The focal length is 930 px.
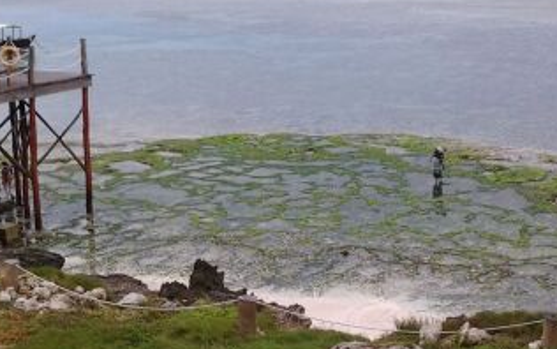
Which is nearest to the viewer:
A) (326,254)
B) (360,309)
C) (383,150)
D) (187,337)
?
(187,337)

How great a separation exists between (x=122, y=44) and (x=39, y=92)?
3699cm

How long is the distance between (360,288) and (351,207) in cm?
597

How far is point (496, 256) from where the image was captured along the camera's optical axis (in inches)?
795

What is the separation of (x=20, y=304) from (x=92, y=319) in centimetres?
121

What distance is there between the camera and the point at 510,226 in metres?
22.2

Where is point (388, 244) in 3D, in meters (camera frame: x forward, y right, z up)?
(21.23, 2.52, -1.59)

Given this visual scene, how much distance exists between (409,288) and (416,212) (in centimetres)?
543

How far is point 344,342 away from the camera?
12.2 metres

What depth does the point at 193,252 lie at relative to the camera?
69.0 feet

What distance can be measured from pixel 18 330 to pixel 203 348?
2484 millimetres

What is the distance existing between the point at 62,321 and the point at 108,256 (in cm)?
850

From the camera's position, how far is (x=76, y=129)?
35.7 meters

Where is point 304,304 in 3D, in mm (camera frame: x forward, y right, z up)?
(17605, 495, -2413)

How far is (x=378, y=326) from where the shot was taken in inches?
627

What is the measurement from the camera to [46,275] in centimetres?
1530

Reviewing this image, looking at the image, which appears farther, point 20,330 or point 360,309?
point 360,309

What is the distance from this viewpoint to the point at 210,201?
2529cm

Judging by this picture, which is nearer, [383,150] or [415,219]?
[415,219]

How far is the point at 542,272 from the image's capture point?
19.0 meters

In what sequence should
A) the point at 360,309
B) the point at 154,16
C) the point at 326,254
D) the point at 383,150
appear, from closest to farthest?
the point at 360,309 → the point at 326,254 → the point at 383,150 → the point at 154,16

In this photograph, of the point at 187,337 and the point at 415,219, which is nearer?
the point at 187,337

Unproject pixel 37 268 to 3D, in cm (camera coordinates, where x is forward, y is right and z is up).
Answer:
(1575, -389, -152)
